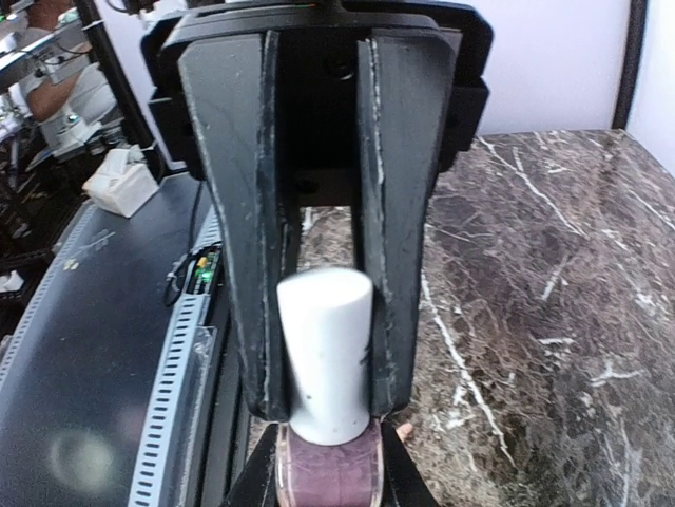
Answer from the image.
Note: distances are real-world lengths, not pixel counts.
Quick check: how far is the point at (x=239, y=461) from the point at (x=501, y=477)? 23.8 cm
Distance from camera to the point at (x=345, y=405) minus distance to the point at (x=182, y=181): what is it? -62.1 cm
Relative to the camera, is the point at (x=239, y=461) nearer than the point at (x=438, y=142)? no
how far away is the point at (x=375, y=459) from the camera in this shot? 6.2 cm
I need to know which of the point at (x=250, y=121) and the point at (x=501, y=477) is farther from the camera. the point at (x=501, y=477)
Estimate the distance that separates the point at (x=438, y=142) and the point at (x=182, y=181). 70.4 cm
